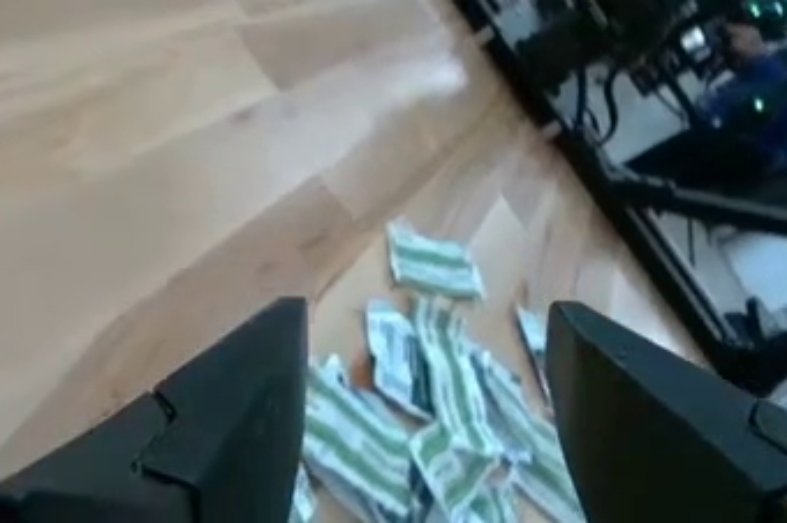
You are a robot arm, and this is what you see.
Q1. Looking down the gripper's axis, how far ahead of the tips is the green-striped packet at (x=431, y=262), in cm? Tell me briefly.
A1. Close to 27.0cm.

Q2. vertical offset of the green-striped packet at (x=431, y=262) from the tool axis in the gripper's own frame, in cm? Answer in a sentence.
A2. Shift 10.7cm down.

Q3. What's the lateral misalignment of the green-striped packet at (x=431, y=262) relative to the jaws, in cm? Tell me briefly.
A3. Should be 2.9cm to the right.

